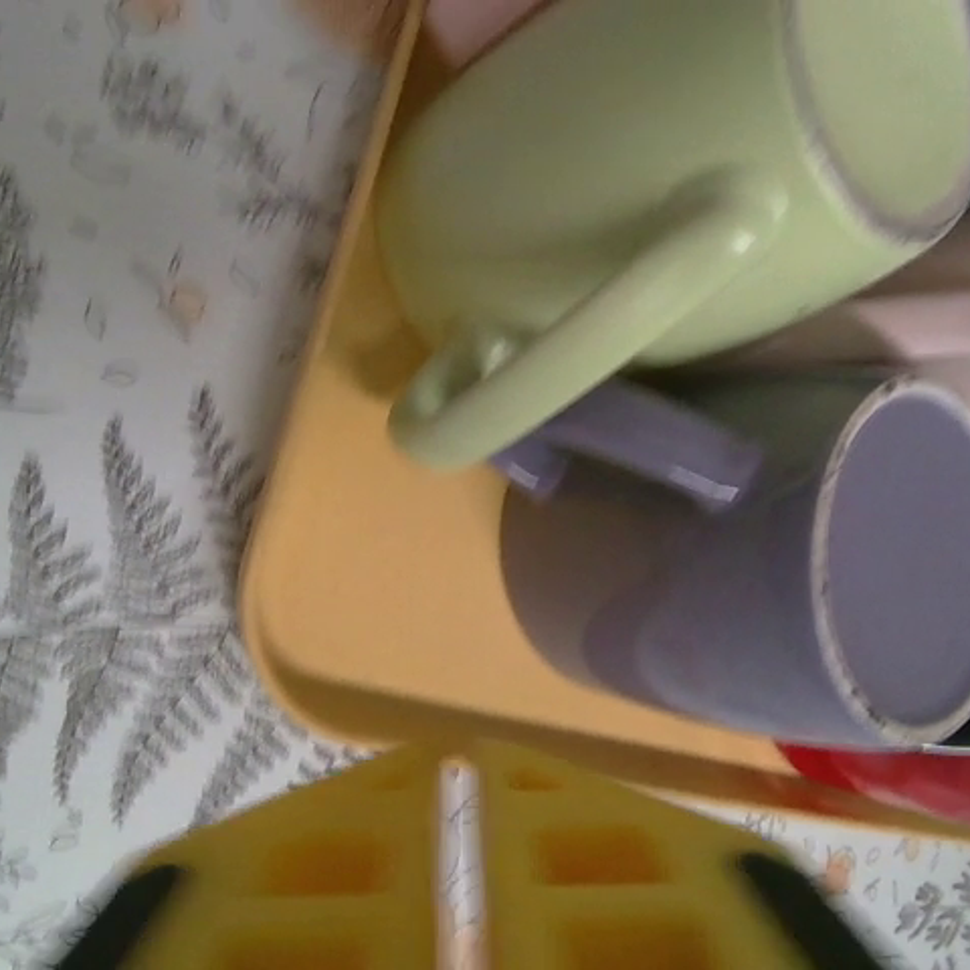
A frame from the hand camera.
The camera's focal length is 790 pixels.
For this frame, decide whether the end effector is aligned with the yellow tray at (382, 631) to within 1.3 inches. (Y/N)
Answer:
N
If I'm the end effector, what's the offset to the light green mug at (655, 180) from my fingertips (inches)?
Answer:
Right 1.3 inches / up 2.4 inches / forward 2.6 inches
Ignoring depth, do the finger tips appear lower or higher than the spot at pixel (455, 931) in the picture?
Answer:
Higher
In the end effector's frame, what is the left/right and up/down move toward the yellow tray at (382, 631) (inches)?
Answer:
Left 0.7 inches / down 1.7 inches
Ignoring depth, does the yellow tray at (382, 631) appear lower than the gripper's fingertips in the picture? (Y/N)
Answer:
N
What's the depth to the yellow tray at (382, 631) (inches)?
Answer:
7.5 inches
